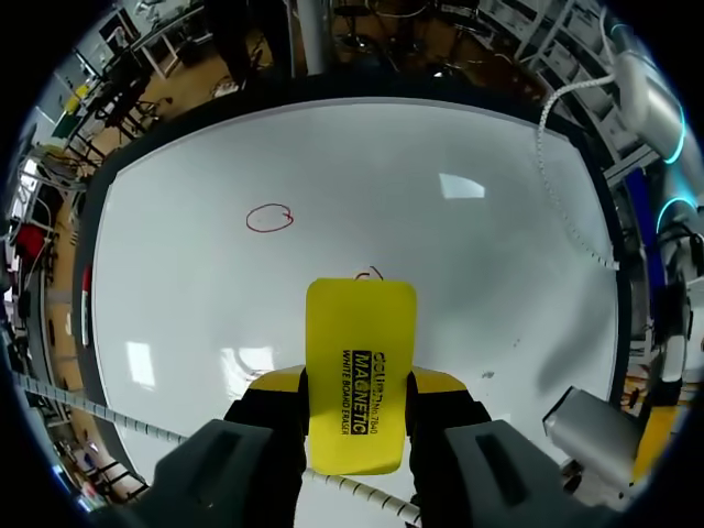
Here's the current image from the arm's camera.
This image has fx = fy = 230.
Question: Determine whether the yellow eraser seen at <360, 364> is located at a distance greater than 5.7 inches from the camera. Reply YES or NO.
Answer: NO.

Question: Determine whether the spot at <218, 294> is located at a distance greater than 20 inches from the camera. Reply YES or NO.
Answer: NO.

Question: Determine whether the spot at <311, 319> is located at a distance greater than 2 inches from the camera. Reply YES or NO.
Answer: YES.

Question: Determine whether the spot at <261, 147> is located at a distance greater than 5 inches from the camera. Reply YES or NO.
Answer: YES.

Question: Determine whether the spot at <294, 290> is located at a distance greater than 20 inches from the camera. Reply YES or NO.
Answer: NO.

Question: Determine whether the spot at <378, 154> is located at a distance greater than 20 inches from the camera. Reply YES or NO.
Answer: NO.

